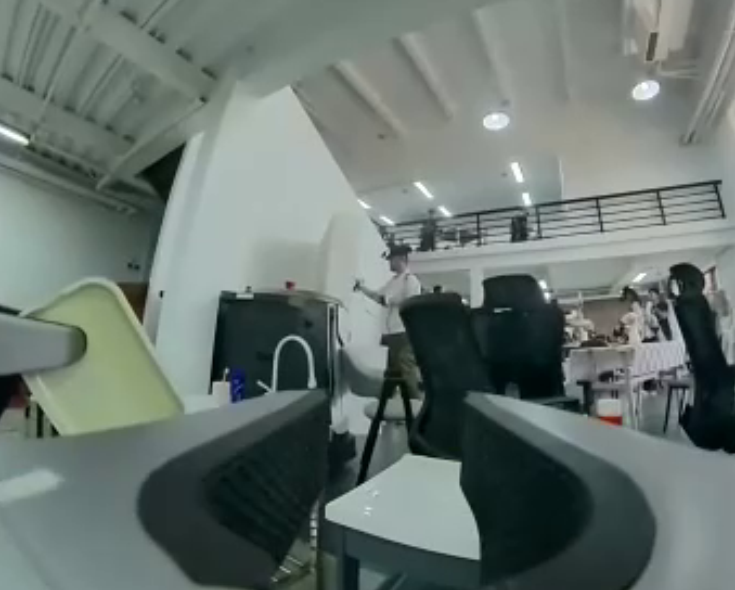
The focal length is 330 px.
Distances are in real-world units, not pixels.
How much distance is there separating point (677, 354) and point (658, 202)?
13.570 ft

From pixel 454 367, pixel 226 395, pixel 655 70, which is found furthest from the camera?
pixel 655 70

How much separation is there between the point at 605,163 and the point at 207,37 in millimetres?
6622

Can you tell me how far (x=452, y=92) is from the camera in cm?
570.9

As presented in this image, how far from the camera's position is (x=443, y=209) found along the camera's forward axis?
272.42 inches

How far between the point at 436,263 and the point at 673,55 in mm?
5662

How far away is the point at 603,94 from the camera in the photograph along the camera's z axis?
182.57 inches

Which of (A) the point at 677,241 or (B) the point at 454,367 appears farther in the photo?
(A) the point at 677,241

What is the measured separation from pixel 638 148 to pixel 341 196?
5.679 meters

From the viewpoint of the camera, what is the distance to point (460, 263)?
6.134 meters

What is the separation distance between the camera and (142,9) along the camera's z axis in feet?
4.261

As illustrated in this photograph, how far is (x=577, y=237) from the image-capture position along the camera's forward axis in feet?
17.149

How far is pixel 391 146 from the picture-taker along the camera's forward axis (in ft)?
23.684

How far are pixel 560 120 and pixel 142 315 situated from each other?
7243 mm

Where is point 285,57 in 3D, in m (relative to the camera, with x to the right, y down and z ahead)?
(-0.488, -1.280, 1.481)

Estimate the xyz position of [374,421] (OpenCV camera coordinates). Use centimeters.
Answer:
(2.6, 64.2, 164.2)

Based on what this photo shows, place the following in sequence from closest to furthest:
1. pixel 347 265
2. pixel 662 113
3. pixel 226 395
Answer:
1. pixel 226 395
2. pixel 347 265
3. pixel 662 113

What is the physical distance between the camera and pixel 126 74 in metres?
1.858

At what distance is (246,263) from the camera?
9.299 feet

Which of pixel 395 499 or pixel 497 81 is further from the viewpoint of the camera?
pixel 497 81

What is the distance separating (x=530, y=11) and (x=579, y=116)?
2470 mm

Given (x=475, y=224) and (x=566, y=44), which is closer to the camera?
(x=566, y=44)

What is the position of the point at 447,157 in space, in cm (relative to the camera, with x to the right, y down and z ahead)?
(176.0, -301.3, 658.3)
